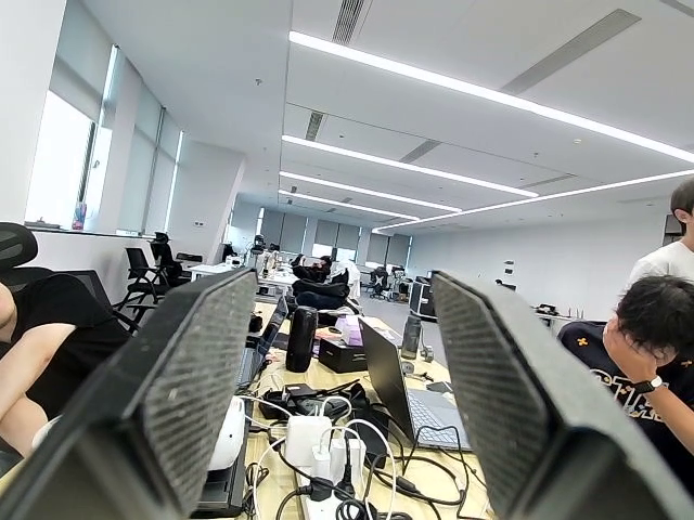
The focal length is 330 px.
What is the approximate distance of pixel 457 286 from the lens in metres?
0.080

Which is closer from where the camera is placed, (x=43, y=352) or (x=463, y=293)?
(x=463, y=293)

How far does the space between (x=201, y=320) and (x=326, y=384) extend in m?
1.060

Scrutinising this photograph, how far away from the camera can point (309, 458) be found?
0.560 meters

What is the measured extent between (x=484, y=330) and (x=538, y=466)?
24 mm

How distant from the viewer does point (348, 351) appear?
120.4cm

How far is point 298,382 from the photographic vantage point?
3.398 feet

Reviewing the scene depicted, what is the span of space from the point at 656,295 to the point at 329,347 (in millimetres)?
951

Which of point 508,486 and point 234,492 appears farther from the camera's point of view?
point 234,492

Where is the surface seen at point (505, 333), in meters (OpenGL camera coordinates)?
(0.031, -0.012, -0.063)

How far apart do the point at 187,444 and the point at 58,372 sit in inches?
43.47

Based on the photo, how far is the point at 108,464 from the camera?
4.8 cm

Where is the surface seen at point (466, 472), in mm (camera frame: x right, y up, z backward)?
(245, -412, -666)

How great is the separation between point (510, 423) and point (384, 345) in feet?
2.726

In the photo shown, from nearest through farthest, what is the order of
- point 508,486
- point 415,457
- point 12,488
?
point 12,488 < point 508,486 < point 415,457

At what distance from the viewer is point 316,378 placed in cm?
109.3

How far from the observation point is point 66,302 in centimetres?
92.2

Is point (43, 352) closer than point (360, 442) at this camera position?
No

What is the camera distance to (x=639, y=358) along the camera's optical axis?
69.9 centimetres

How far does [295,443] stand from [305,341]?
22.25 inches

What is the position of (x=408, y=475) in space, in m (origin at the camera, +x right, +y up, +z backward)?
(0.125, -0.410, -0.655)

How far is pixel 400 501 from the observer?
57.9 cm

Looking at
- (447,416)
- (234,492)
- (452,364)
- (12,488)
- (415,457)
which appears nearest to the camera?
(12,488)
